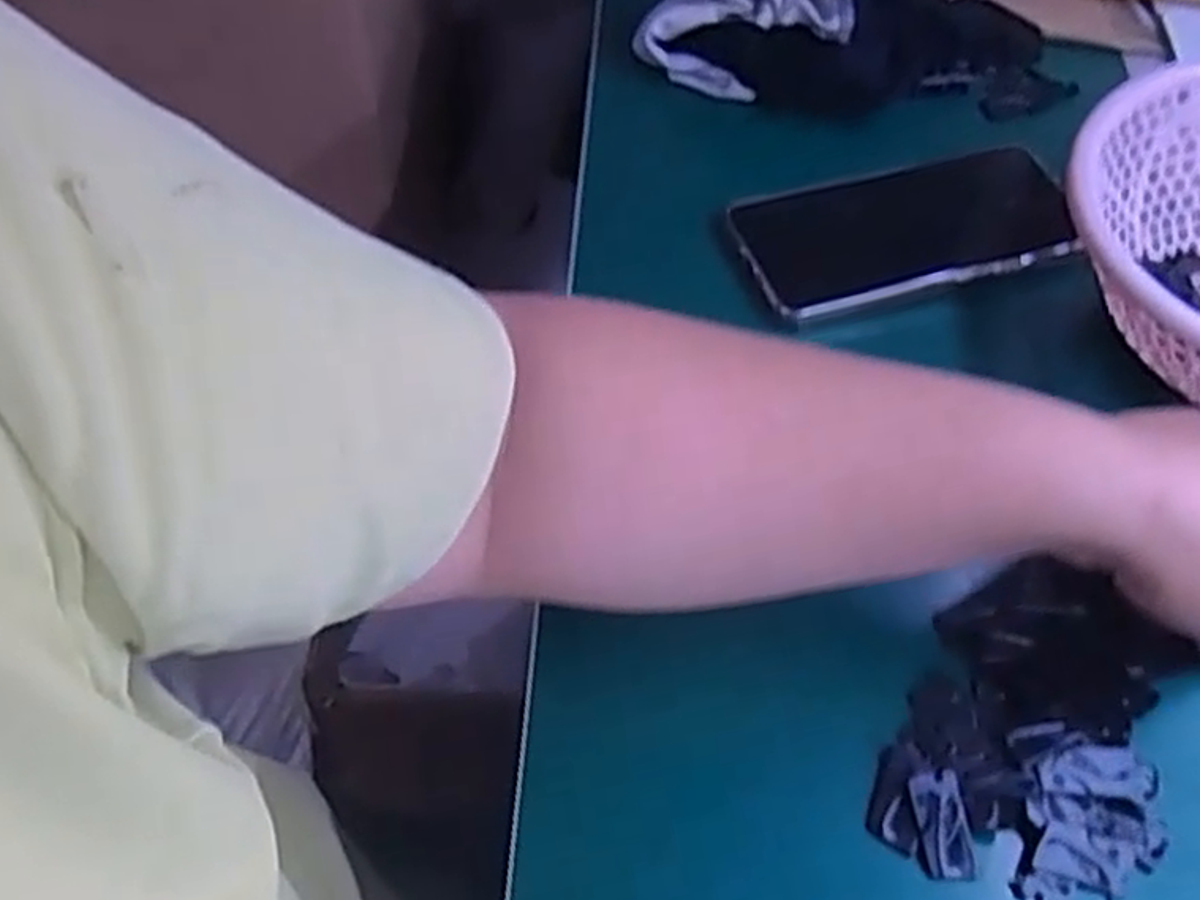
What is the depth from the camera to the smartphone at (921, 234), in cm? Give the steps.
Edge pixels: (746, 268), (1066, 201)
True size across the line of sight: about 15.3 cm
Size in the image = sqrt((1066 - 746)^2 + (268 - 201)^2) = 327 px
Focal length: about 1100 px
Depth = focal length * true size / size in the image = 1100 * 15.3 / 327 = 51.5 cm
